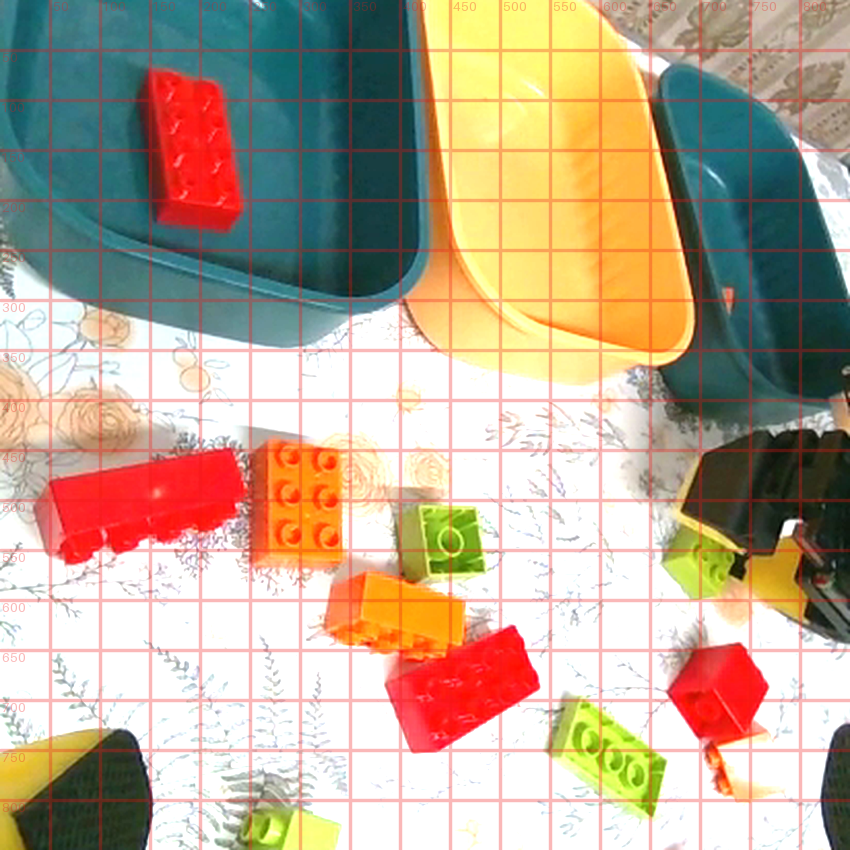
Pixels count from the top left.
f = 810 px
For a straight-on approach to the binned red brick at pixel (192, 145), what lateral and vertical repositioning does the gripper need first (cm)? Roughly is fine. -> left 12, then up 5
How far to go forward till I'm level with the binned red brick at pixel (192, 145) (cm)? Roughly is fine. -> 29
